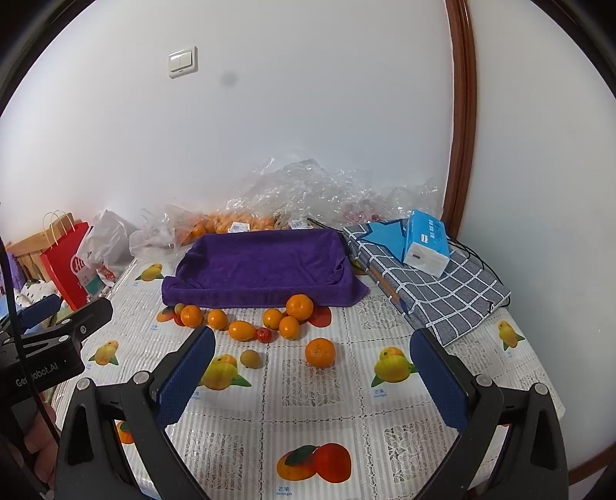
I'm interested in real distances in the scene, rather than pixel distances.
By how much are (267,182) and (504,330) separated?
2.199 feet

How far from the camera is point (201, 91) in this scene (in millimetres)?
477

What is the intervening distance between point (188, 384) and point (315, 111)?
0.649 metres

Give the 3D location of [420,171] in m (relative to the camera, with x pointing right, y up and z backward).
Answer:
(0.332, 0.277, -0.636)

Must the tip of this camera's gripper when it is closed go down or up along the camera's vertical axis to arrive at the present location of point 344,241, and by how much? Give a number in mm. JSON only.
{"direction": "up", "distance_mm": 83}

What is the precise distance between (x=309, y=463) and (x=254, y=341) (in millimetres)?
203

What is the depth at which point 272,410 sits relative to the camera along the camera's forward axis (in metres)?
0.252

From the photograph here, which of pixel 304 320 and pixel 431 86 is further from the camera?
pixel 431 86

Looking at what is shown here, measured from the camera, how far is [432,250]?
413 millimetres

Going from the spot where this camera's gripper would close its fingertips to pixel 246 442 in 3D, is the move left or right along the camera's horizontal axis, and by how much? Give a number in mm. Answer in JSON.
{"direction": "left", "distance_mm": 79}

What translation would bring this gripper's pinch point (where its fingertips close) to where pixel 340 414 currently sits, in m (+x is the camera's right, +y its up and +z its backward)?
(0.034, -0.151, -0.117)

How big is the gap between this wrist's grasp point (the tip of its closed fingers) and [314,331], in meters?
0.245

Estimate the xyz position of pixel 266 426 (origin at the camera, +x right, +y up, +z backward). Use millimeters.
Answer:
(-56, -200, -234)

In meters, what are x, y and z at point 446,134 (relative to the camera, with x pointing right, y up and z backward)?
(0.409, 0.390, -0.568)

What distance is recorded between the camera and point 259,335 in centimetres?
33.6

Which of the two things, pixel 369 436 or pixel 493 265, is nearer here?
pixel 369 436

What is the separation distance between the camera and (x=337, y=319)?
38.1cm

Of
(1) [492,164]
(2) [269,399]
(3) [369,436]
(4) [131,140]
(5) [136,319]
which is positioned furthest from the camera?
(4) [131,140]

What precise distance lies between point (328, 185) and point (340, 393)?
522 millimetres

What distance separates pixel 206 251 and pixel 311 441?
466mm

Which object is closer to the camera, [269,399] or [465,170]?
[269,399]

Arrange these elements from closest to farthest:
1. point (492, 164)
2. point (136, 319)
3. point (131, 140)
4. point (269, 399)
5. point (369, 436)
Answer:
point (369, 436) → point (269, 399) → point (136, 319) → point (492, 164) → point (131, 140)

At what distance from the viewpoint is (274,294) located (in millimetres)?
392

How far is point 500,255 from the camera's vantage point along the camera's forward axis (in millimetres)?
506

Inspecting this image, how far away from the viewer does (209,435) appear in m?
0.214

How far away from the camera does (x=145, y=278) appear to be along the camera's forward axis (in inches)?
18.30

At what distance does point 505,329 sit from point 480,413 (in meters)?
0.418
